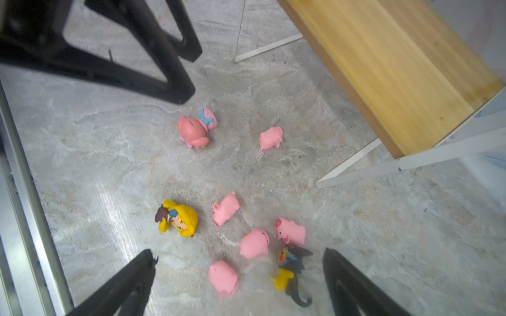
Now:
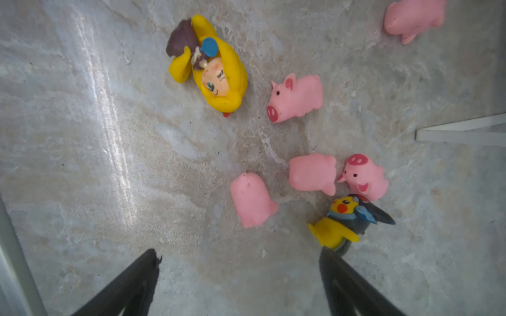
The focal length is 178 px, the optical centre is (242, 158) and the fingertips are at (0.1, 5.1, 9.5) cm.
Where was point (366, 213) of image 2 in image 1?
[290, 255]
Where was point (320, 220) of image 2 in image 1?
[277, 271]
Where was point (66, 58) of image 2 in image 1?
[111, 244]
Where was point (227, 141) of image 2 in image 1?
[200, 247]
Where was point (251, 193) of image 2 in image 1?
[218, 274]
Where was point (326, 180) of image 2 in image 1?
[260, 245]
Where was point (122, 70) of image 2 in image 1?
[137, 237]
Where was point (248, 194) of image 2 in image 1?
[216, 276]
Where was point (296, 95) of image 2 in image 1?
[221, 211]
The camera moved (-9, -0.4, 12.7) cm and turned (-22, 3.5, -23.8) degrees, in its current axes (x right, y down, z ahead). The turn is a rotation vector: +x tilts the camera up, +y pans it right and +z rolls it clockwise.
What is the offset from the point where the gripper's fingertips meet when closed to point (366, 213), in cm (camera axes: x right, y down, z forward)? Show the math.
Same point in image 1: (290, 255)
Lens distortion: small
Corrected for the turn = (290, 255) rotated by (22, -3.5, 23.8) degrees = (249, 187)
Shift in x = 249 - 366 = -117 px
Pixels from centre = 249 - 242 = 7 px
Depth = (focal length · move right - pixels from centre · move ahead) / shift = (178 · (-9) - 7 · 12.7) / (-117) = (-1602 - 88.9) / (-117) = -1690.9 / (-117) = 14.5 cm
Right of the camera ≈ 10.3 cm
Down from the camera ≈ 4.2 cm
Offset = (right, down, depth) - fingertips = (10.3, 4.2, 14.5) - (0.1, 5.1, 9.5) = (10.2, -0.9, 5.0) cm
Between the fingers? no
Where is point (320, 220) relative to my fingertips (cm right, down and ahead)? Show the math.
Same point in image 1: (277, 271)
Lens distortion: small
Corrected for the turn = (277, 271) rotated by (22, -3.5, 23.8) degrees = (233, 194)
Shift in x = 233 - 320 = -87 px
Pixels from centre = 233 - 242 = -9 px
Depth = (focal length · move right - pixels from centre · move ahead) / shift = (178 · (-9) - (-9) · 12.7) / (-87) = (-1602 - (-114.3)) / (-87) = -1487.7 / (-87) = 17.1 cm
Right of the camera ≈ 7.6 cm
Down from the camera ≈ 5.6 cm
Offset = (right, down, depth) - fingertips = (7.6, 5.6, 17.1) - (0.1, 5.1, 9.5) = (7.5, 0.5, 7.6) cm
Between the fingers? no
